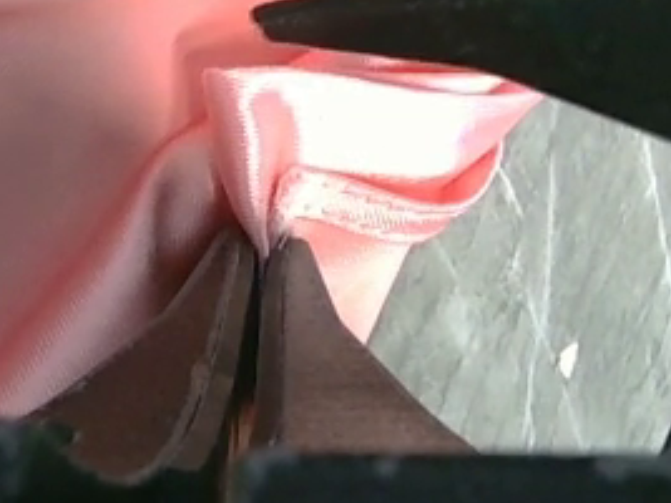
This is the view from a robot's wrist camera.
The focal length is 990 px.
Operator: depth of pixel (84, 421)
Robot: 7.9 centimetres
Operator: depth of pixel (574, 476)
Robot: 3.4 centimetres
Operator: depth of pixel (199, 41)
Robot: 13.2 centimetres
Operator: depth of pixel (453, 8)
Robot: 9.0 centimetres
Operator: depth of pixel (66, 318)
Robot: 13.2 centimetres
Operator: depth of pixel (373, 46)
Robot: 10.2 centimetres
